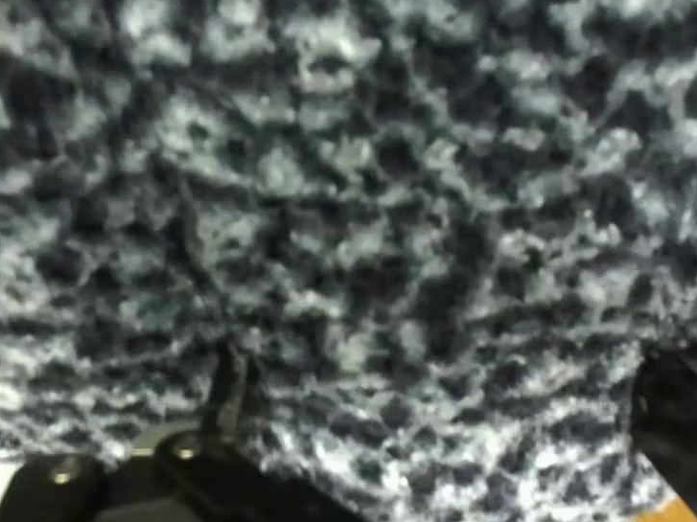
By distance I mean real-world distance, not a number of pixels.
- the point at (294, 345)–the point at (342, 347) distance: 0.4 inches
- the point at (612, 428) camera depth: 6.3 inches
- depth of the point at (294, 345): 5.5 inches
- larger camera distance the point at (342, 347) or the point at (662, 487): the point at (662, 487)
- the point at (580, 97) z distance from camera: 4.5 inches
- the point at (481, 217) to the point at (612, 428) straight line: 2.6 inches
